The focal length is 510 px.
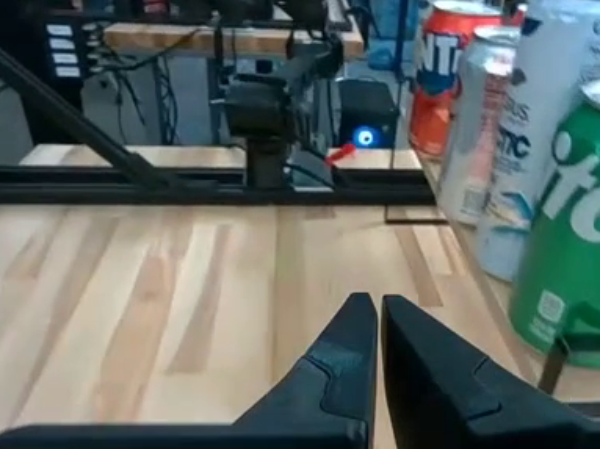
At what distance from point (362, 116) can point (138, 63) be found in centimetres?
84.5

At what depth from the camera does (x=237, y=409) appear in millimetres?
389

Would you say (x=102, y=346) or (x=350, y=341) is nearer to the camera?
(x=350, y=341)

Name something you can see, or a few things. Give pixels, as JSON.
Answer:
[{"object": "tall white can", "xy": [555, 105]}]

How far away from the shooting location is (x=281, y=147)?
0.636m

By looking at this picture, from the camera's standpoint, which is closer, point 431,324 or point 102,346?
point 431,324

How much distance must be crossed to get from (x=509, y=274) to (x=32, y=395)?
361mm

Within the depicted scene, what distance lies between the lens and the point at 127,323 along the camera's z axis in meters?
0.472

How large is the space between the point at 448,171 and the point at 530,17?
12.3 cm

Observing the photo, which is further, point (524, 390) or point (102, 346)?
point (102, 346)

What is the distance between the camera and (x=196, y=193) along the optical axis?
0.654 meters

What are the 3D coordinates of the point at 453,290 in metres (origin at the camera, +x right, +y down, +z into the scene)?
(0.159, 0.068, 0.512)

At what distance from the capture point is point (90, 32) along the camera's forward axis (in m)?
1.672

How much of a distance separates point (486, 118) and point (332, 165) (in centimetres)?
39.8

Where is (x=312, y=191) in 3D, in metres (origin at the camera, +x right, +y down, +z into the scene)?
(0.018, -0.042, 0.657)

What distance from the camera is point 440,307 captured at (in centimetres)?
49.1

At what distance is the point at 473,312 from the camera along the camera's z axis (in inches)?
19.03

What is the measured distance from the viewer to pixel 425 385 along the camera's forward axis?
0.231ft
